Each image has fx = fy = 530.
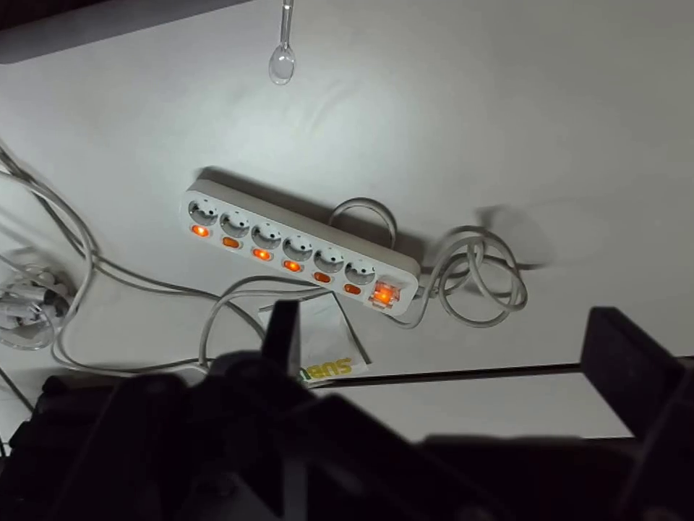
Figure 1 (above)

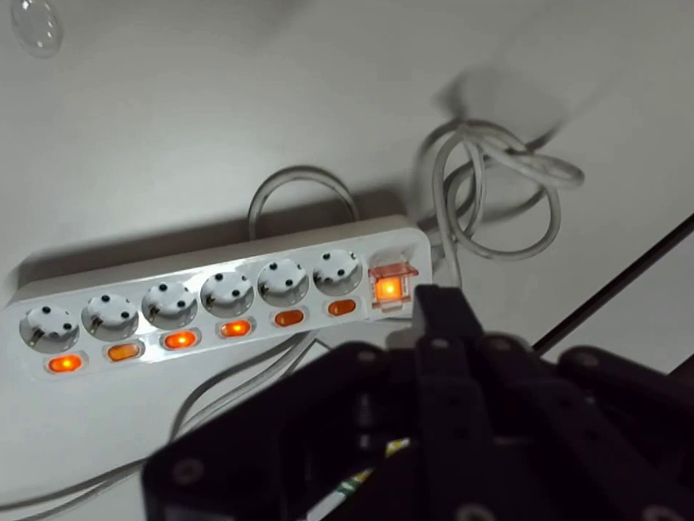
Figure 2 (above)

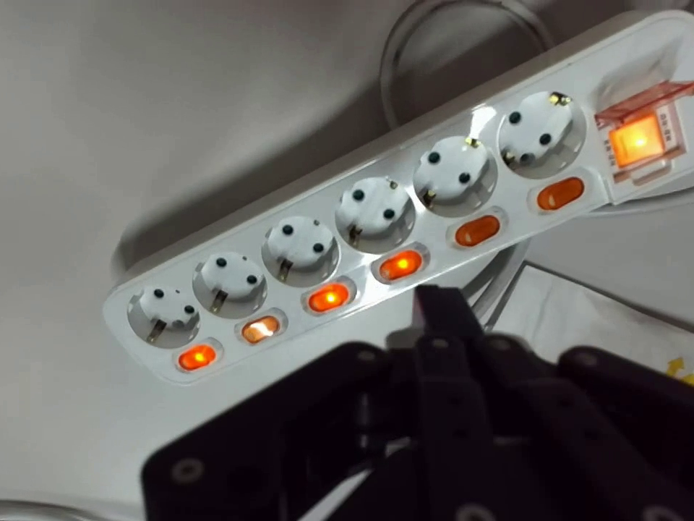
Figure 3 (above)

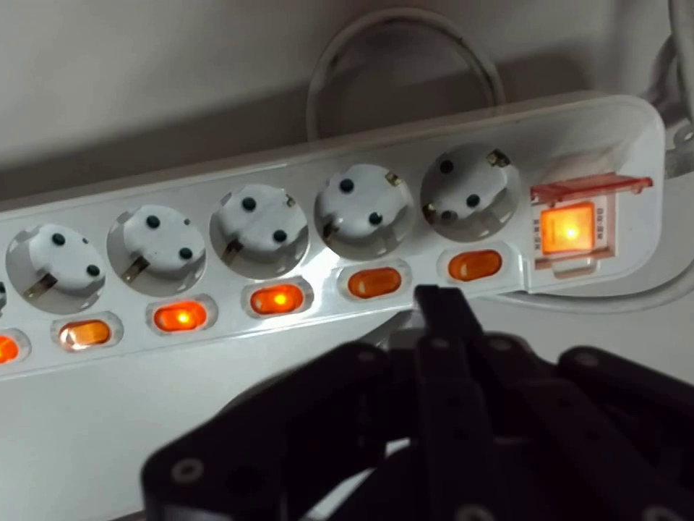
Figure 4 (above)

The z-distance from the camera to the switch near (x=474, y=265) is 8.6 inches.
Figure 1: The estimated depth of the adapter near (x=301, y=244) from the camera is 26.7 inches.
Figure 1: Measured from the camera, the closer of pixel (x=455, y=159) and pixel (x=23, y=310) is pixel (x=455, y=159).
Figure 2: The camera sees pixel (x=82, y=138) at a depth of 14.7 inches.
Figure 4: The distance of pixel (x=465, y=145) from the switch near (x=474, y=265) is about 1.9 inches.
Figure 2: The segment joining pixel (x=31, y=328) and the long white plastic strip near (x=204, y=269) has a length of 5.3 inches.
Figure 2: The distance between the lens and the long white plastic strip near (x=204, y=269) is 15.0 inches.
